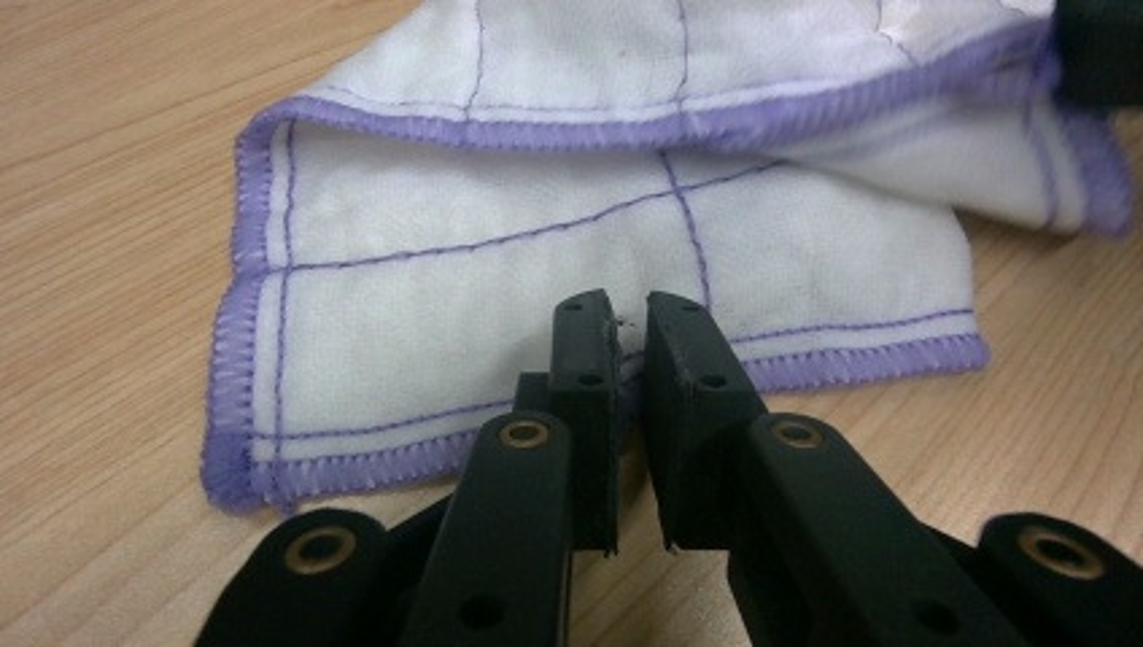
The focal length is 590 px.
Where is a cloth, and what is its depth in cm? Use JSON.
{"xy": [723, 152], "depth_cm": 12.5}
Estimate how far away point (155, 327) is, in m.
0.118
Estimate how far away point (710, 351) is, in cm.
8.1
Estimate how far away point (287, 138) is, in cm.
13.4
